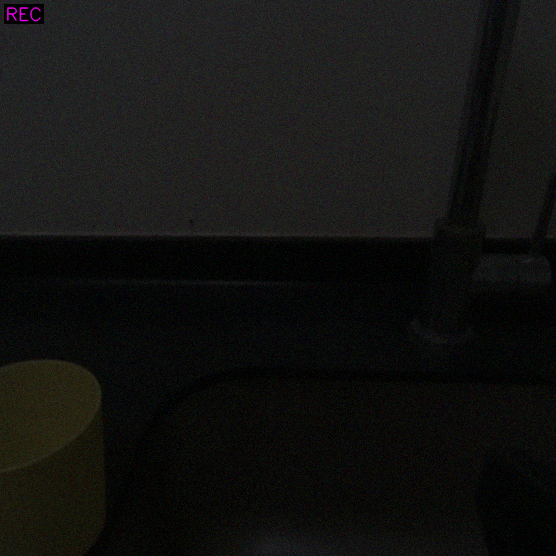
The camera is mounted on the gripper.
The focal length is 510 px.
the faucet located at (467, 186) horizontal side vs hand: right
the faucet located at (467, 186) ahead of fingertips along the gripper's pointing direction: 28 centimeters
